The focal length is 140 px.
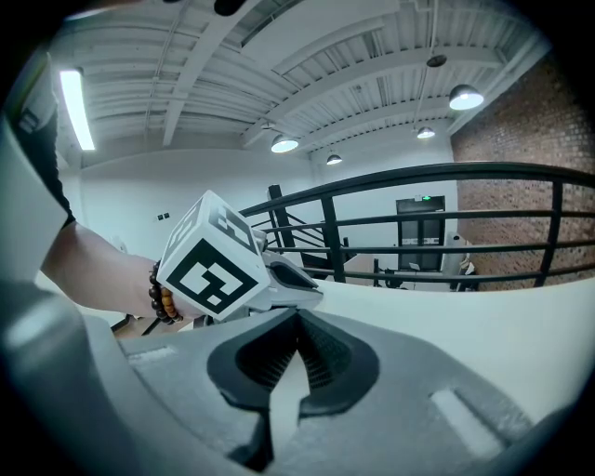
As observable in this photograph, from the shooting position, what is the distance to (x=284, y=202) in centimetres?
98.4

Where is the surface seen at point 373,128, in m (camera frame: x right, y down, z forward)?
(2.890, -4.228, 4.155)

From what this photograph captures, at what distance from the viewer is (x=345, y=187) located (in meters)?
0.721

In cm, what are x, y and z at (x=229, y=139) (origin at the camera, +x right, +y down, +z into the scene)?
(-171.0, -251.1, 290.3)

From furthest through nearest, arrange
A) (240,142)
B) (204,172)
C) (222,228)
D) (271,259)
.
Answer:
1. (240,142)
2. (204,172)
3. (271,259)
4. (222,228)

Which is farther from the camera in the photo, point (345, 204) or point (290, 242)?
point (345, 204)

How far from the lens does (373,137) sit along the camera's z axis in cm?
444.2

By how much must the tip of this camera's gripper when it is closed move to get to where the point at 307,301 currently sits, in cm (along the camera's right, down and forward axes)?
(2.0, 3.0, 7.3)

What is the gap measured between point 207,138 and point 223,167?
796mm

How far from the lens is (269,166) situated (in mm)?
3953

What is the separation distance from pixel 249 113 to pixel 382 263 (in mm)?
7416

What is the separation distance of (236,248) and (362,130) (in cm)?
643.2

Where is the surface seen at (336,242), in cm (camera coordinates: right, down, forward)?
(24.7, 1.6, 87.8)

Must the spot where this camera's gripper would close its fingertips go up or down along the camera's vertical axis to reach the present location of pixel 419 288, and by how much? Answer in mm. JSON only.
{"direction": "down", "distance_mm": 1765}

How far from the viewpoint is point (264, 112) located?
2460 millimetres

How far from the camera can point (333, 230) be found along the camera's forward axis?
0.856 metres

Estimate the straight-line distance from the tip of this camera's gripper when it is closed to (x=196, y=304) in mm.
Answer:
76

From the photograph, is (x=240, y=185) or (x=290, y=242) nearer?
(x=290, y=242)

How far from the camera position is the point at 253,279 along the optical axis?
0.326 ft

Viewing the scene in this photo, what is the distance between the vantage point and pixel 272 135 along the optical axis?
3.586 metres

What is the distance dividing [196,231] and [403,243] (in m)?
7.672

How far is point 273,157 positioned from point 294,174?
102.6cm

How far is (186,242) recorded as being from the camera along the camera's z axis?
76mm

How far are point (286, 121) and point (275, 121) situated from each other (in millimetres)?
840

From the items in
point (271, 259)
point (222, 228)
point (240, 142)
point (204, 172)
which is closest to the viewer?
point (222, 228)

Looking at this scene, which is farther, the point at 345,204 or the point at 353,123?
the point at 345,204

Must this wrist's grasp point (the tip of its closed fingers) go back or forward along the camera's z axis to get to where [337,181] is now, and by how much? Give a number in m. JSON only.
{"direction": "forward", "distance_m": 0.634}
